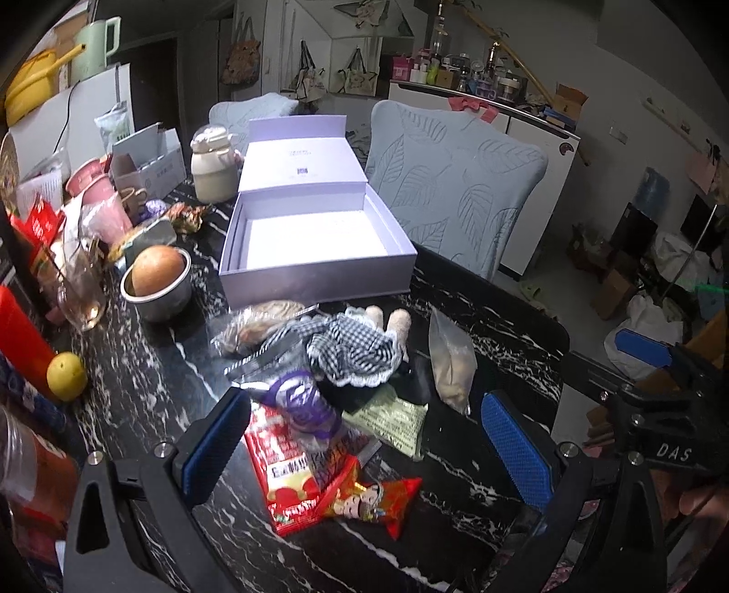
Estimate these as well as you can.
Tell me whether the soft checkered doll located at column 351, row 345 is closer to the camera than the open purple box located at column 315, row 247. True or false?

true

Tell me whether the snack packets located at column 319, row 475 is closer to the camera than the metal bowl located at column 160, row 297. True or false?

true

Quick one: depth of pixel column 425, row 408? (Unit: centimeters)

about 22.3 cm

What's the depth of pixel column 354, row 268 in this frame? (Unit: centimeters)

about 30.2 cm

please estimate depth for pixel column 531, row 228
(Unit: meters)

about 1.368 m

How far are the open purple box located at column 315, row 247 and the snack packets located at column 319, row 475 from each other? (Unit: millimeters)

about 309 mm

